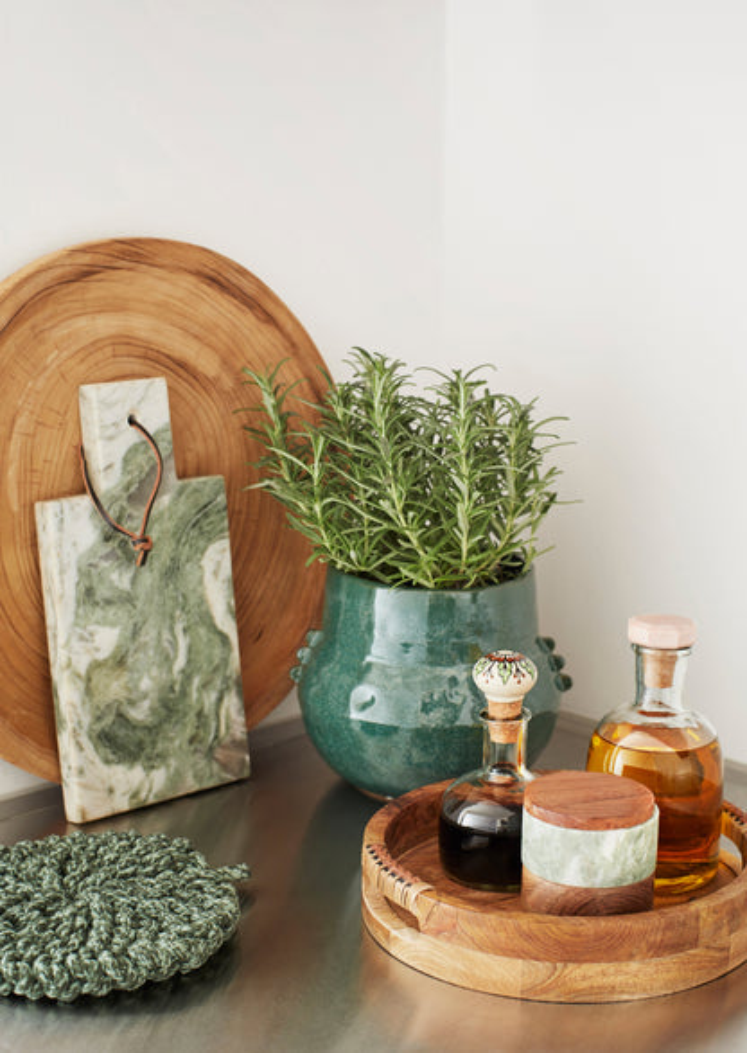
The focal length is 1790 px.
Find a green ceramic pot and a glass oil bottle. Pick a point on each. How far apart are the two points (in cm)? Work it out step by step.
Green ceramic pot: at (417, 678), depth ~ 133.6 cm
Glass oil bottle: at (667, 755), depth ~ 122.1 cm
Difference in the image plane ~ 17.3 cm
Depth difference = 133.6 - 122.1 = 11.5 cm
Straight-line distance = sqrt(difference in the image plane**2 + depth difference**2) = sqrt(17.3**2 + 11.5**2) = 20.8 cm
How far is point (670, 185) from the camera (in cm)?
146.0
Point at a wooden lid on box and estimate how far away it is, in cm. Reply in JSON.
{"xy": [588, 800], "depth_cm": 115.6}
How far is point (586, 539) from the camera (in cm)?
158.8
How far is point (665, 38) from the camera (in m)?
1.45
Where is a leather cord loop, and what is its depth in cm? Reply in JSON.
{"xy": [142, 534], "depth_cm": 139.9}
